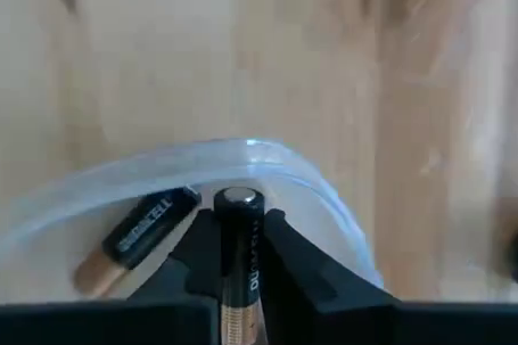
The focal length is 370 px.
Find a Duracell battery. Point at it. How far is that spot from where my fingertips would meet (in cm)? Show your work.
Where the fingertips would meet: at (246, 227), depth ≈ 10.9 cm
Duracell battery: at (163, 208), depth ≈ 11.5 cm
Ahead = object depth - fingertip depth = 11.5 - 10.9 = 0.6 cm
Right of the fingertips ≈ -2.5 cm
Down from the fingertips ≈ -0.5 cm
Total distance = √(ahead² + right² + down²) = √(0.6² + (-2.5)² + (-0.5)²) = 2.6 cm
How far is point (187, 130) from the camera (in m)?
0.115
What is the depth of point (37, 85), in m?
0.110
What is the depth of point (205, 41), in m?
0.109
